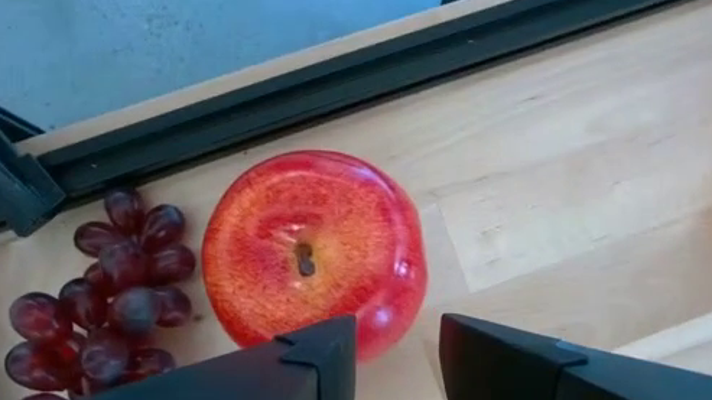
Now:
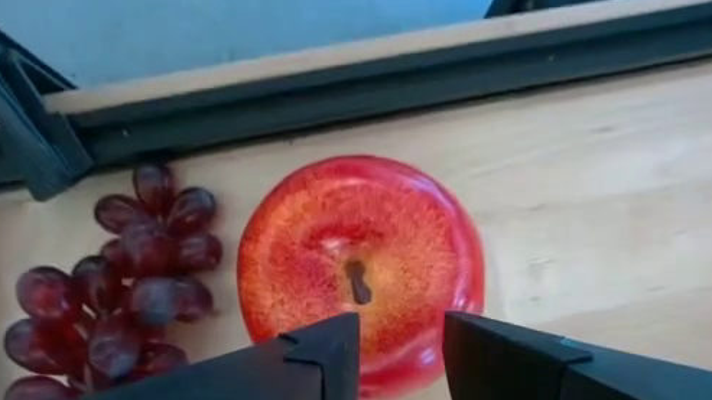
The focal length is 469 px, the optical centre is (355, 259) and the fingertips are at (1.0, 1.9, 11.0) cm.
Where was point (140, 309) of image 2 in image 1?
[123, 318]
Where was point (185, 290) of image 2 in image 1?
[163, 298]
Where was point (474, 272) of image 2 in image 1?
[412, 238]
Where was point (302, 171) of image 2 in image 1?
[248, 172]
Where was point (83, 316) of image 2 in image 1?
[74, 335]
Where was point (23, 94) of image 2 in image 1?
out of view
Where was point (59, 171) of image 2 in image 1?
[37, 207]
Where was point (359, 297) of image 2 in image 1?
[303, 269]
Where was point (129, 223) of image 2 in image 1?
[106, 245]
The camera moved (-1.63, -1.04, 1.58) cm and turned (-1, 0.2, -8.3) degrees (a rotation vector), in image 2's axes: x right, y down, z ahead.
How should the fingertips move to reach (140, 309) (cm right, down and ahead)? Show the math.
Match in image 1: (123, 318)
Lens distortion: small
Corrected for the turn = (123, 318) rotated by (1, -0.2, 8.3) degrees = (116, 276)
Parallax in y = 276 - 309 = -33 px
Pixels from centre = 276 - 259 = 17 px
Depth = (focal length · move down - pixels from centre · move ahead) / parallax = (469 · (-1.04) - 17 · 1.58) / (-33) = (-487.76 - 26.86) / (-33) = -514.62 / (-33) = 15.6 cm
Right of the camera = (x - centre x) · depth / focal length = (140 - 355) · 15.6 / 469 = -7.2 cm
Down from the camera = (y - centre y) · depth / focal length = (309 - 259) · 15.6 / 469 = 1.7 cm
Offset = (right, down, depth) - fingertips = (-7.2, 1.7, 15.6) - (1.0, 1.9, 11.0) = (-8.2, -0.2, 4.6) cm
Would the fingertips close on that exact spot? no
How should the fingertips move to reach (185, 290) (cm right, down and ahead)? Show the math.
Match in image 1: (163, 298)
Lens distortion: small
Corrected for the turn = (163, 298) rotated by (1, -0.2, 8.3) degrees = (158, 262)
Parallax in y = 262 - 290 = -28 px
Pixels from centre = 262 - 259 = 3 px
Depth = (focal length · move down - pixels from centre · move ahead) / parallax = (469 · (-1.04) - 3 · 1.58) / (-28) = (-487.76 - 4.74) / (-28) = -492.5 / (-28) = 17.6 cm
Right of the camera = (x - centre x) · depth / focal length = (185 - 355) · 17.6 / 469 = -6.4 cm
Down from the camera = (y - centre y) · depth / focal length = (290 - 259) · 17.6 / 469 = 1.2 cm
Offset = (right, down, depth) - fingertips = (-6.4, 1.2, 17.6) - (1.0, 1.9, 11.0) = (-7.4, -0.7, 6.6) cm
Would the fingertips close on that exact spot? no
